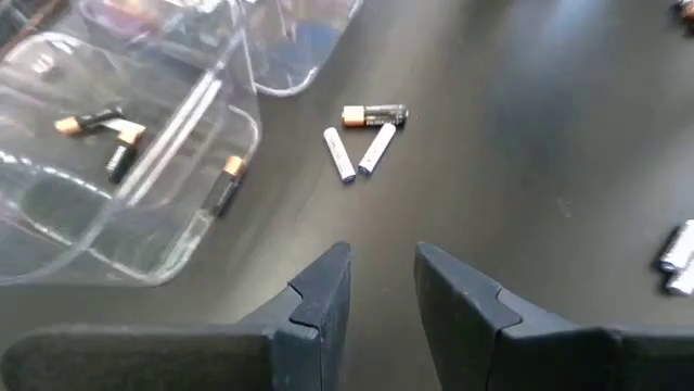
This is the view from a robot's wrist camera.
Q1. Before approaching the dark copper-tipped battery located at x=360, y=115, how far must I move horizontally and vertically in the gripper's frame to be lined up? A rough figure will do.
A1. left 3 millimetres, up 23 millimetres

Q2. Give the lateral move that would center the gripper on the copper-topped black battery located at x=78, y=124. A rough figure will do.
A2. left 222 millimetres

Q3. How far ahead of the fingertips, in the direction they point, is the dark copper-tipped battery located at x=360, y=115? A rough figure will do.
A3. 179 millimetres

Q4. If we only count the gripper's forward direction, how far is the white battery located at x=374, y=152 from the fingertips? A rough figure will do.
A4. 163 millimetres

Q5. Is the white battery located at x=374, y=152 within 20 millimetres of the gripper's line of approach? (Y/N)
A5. Y

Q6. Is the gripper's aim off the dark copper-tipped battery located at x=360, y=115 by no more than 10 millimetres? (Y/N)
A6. N

